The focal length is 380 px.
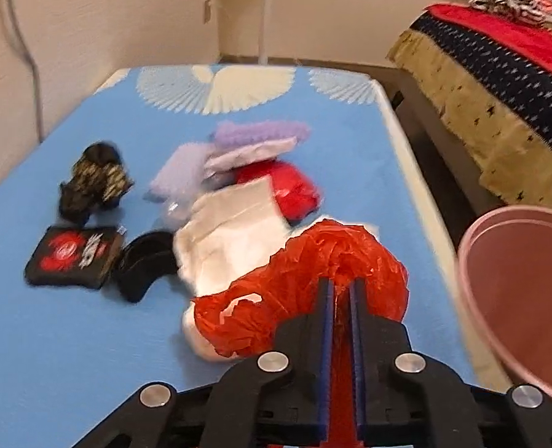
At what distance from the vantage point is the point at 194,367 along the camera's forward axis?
8.68 inches

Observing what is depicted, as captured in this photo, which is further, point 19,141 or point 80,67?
point 80,67

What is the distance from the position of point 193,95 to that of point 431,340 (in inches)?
18.68

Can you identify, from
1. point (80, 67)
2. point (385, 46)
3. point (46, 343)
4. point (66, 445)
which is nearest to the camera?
point (66, 445)

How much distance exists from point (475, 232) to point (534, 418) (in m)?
0.312

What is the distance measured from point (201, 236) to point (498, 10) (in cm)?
100.9

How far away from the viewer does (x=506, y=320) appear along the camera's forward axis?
0.423 m

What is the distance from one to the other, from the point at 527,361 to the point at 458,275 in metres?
0.279

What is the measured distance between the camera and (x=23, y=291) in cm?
25.4

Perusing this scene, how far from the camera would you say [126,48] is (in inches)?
25.94

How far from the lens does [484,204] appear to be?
0.627m

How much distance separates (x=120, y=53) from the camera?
633mm

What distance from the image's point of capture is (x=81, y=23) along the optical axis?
0.467m

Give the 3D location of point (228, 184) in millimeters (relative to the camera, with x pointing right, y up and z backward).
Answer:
(-42, 34, -336)

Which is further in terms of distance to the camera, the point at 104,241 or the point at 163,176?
the point at 163,176

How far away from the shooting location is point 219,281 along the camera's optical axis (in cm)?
26.1

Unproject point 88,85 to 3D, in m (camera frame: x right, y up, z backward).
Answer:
(-0.316, 0.214, -0.537)

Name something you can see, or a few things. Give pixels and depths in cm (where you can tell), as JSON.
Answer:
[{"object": "purple bag", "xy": [243, 138], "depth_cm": 32.4}, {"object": "blue bench", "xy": [5, 316]}, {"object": "crumpled red plastic bag", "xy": [306, 285]}]
